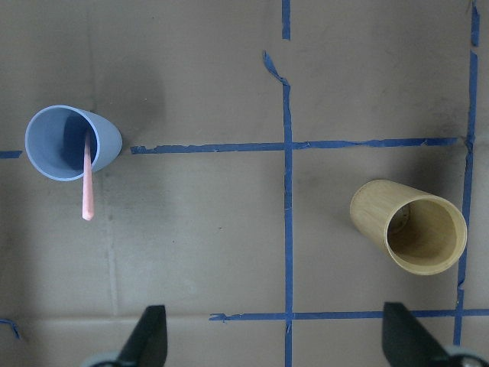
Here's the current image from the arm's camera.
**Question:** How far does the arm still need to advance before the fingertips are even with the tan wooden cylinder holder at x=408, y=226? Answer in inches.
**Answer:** about 11.8 in

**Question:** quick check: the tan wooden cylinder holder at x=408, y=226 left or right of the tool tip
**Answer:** right

